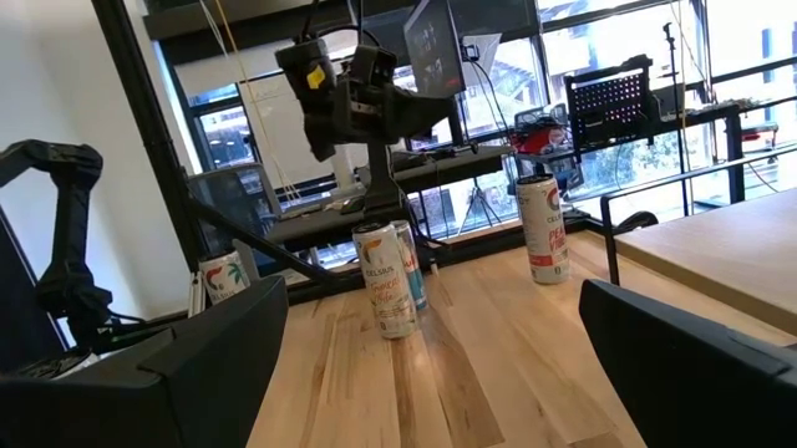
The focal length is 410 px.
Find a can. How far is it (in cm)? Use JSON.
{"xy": [538, 192], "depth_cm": 56.4}
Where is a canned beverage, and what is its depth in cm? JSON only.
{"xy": [380, 263], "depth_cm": 52.3}
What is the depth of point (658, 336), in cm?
8.1
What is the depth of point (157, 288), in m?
3.150
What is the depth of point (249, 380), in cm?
8.5
